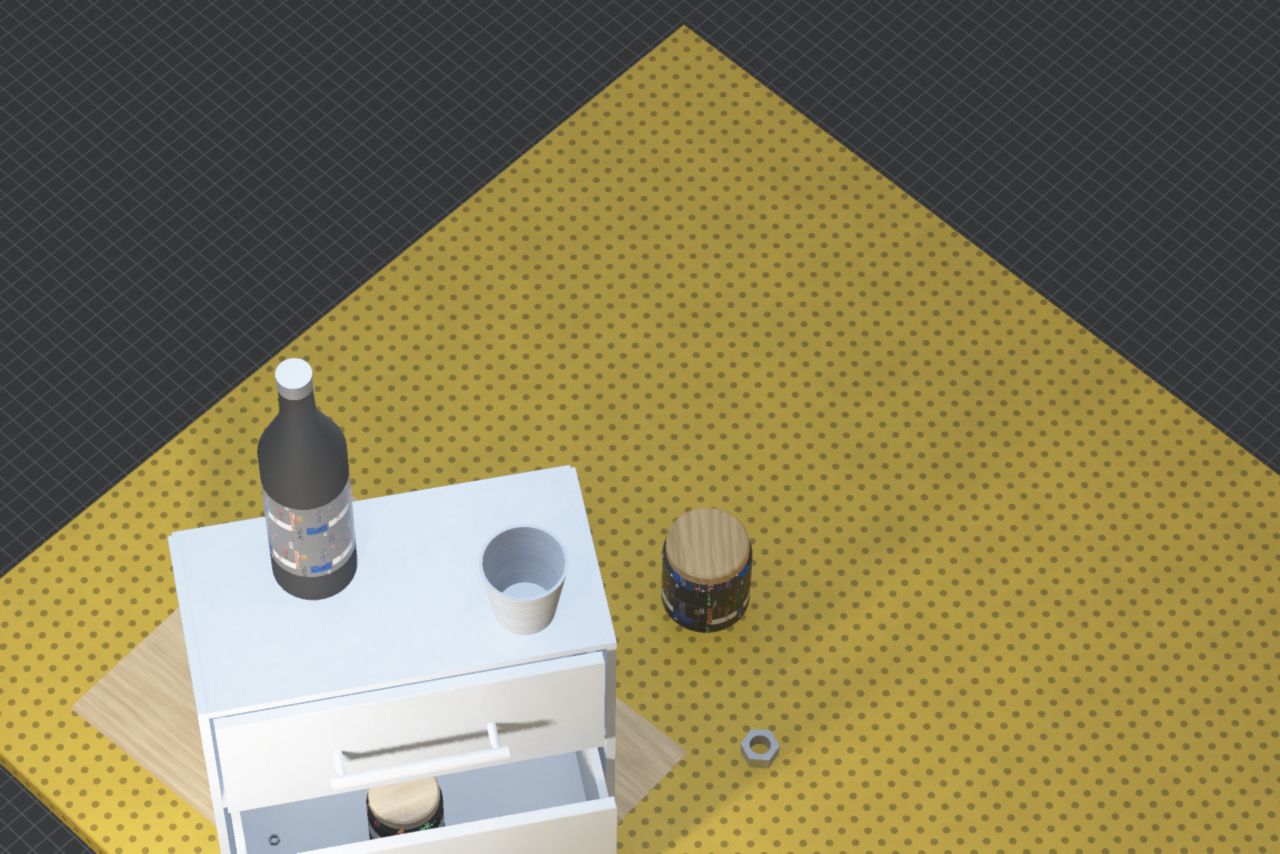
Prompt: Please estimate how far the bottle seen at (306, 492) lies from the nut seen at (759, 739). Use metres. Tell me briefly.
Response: 0.65 metres or so.

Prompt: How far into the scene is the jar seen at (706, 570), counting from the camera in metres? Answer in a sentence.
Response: Its depth is about 3.83 metres.

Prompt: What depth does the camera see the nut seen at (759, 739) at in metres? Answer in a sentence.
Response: I'd estimate 3.84 metres.

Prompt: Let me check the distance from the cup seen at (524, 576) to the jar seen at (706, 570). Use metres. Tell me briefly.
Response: roughly 0.34 metres

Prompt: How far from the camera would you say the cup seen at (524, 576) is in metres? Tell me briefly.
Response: Roughly 3.54 metres from the viewpoint.

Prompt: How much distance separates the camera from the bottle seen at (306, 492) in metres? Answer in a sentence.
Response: It's 3.39 metres away.

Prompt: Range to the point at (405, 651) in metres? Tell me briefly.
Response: Around 3.51 metres.

